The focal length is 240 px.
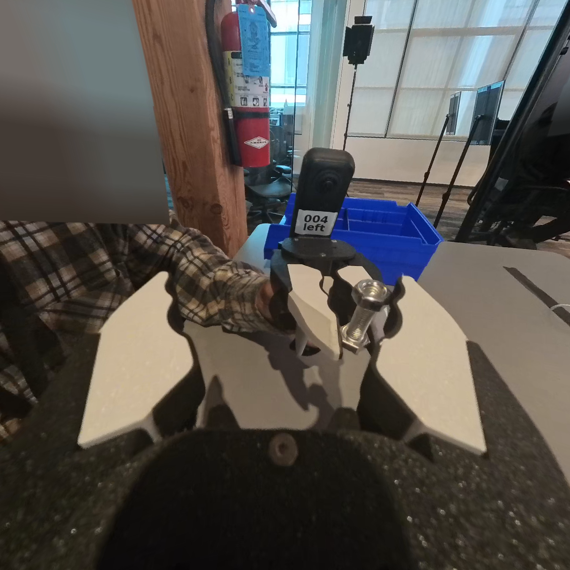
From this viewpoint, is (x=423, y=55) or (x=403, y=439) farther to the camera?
(x=423, y=55)

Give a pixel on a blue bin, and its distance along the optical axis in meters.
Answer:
[385, 243], 0.394 meters

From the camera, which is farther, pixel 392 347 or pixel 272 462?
pixel 392 347

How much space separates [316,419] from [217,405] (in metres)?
0.106

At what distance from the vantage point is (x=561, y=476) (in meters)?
0.050

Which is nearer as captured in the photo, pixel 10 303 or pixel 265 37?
pixel 10 303

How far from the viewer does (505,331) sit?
0.360 m

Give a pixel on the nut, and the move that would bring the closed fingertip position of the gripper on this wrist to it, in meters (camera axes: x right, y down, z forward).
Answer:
(370, 292), offset (0.043, 0.013, -0.024)

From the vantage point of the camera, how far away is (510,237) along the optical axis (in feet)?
6.782

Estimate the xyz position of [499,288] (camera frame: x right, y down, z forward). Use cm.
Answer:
(40.6, 0.6, 45.3)

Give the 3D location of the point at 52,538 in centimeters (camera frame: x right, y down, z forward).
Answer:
(-3.9, 4.3, 4.1)

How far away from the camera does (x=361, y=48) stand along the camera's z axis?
2.526m

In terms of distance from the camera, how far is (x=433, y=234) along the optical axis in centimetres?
40.9

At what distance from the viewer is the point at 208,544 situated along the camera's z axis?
38 mm

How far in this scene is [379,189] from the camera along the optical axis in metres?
4.214

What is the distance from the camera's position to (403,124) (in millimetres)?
4212

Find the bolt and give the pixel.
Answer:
(360, 321)

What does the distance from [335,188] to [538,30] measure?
579.5cm

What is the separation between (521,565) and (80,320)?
35.7cm

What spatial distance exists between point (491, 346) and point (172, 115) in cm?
80.9

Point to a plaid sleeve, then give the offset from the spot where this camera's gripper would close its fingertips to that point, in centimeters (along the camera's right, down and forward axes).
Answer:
(191,292), offset (-13.9, 2.1, 21.2)
